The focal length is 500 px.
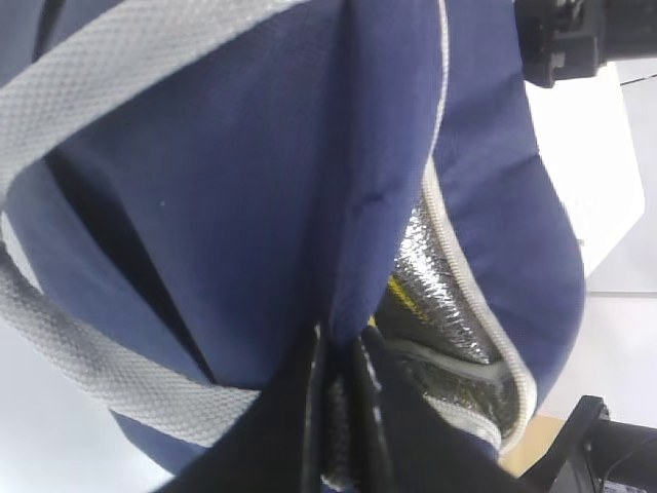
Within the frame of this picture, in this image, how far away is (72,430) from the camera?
0.23m

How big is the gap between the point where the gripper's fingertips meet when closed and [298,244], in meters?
0.03

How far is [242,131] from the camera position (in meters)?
0.12

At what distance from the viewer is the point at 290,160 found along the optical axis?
11.9 centimetres

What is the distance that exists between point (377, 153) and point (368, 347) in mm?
42

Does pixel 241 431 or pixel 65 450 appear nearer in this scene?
pixel 241 431

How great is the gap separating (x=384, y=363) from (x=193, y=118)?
0.07 m

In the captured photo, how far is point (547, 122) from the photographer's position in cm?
59.0

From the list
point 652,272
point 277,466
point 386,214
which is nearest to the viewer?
point 277,466

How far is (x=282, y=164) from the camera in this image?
4.70 inches

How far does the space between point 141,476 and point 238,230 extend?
19.4cm

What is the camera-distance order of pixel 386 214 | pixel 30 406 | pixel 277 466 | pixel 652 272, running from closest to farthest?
pixel 277 466 < pixel 386 214 < pixel 30 406 < pixel 652 272

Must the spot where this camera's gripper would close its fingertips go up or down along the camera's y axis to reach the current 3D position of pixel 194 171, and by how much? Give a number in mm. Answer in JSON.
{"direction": "up", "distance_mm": 46}

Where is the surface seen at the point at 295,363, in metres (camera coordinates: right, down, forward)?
(-0.006, 0.025, 0.097)

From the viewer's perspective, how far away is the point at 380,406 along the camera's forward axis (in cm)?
8.3

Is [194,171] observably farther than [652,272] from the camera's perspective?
No

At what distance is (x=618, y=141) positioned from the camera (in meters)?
0.74

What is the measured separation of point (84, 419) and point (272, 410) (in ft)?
0.65

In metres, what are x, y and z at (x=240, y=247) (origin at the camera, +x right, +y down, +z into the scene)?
(-0.021, 0.004, 0.123)

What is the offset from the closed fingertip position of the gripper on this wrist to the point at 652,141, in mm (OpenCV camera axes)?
(551, -183, 750)

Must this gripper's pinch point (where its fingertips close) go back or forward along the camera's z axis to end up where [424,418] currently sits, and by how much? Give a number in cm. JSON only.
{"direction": "back", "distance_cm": 4.2}

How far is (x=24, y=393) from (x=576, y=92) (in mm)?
667

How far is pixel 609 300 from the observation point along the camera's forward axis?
1029 mm

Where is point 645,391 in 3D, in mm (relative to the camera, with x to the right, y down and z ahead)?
(639, 326, 1028)

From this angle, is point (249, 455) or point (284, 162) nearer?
point (249, 455)

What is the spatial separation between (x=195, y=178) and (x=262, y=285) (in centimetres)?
3.0

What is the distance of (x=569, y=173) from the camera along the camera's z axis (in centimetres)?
61.9
